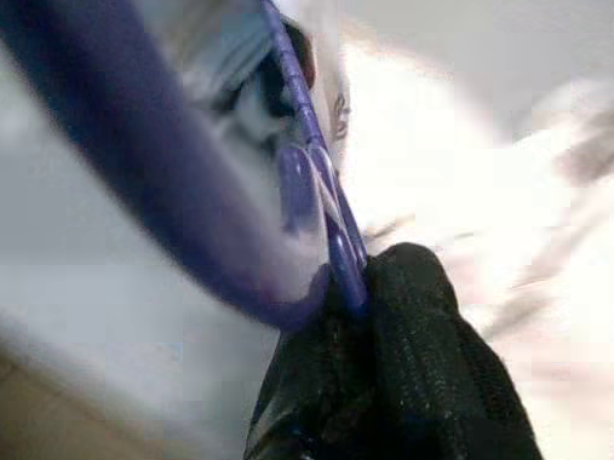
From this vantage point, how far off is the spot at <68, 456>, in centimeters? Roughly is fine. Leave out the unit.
87
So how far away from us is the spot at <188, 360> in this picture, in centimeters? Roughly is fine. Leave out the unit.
21
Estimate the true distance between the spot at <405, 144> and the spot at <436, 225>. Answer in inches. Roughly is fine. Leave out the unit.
2
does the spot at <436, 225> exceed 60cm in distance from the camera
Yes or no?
No.
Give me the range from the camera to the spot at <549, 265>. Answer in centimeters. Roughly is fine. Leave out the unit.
29
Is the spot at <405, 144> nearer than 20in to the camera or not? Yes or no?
Yes.
